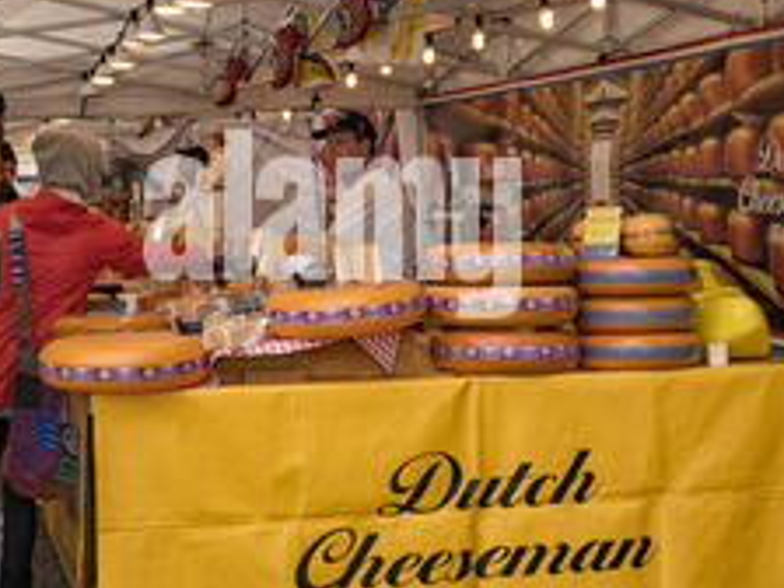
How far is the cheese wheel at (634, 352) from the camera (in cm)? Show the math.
Edge pixels: (580, 354), (702, 349)
True span: about 37.7 cm
Apparent span = sqrt((702 - 580)^2 + (354 - 349)^2) = 122 px
Focal length: about 1300 px
Depth = focal length * true span / apparent span = 1300 * 37.7 / 122 = 401.7 cm
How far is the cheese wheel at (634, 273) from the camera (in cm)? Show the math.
Edge pixels: (575, 276), (694, 275)
True span: about 37.3 cm
Apparent span = sqrt((694 - 575)^2 + (276 - 275)^2) = 119 px
Depth = focal length * true span / apparent span = 1300 * 37.3 / 119 = 407.5 cm
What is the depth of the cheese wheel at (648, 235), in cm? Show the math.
Edge pixels: (620, 235), (676, 235)
True span: about 18.0 cm
Apparent span = 676 - 620 = 56 px
Depth = focal length * true span / apparent span = 1300 * 18.0 / 56 = 417.9 cm
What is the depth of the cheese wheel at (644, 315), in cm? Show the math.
Edge pixels: (578, 316), (696, 315)
True span: about 36.9 cm
Apparent span = sqrt((696 - 578)^2 + (316 - 315)^2) = 118 px
Depth = focal length * true span / apparent span = 1300 * 36.9 / 118 = 406.5 cm
